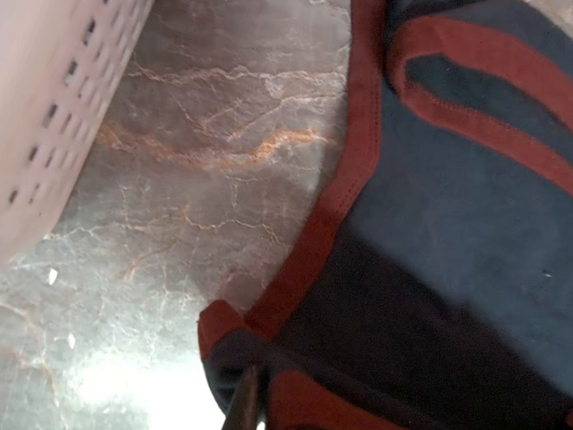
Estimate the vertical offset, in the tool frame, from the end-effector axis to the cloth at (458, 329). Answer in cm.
down: 2.9 cm
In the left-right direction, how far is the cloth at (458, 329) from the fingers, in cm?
right: 10.0 cm
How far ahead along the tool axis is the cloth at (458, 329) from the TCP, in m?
0.047 m
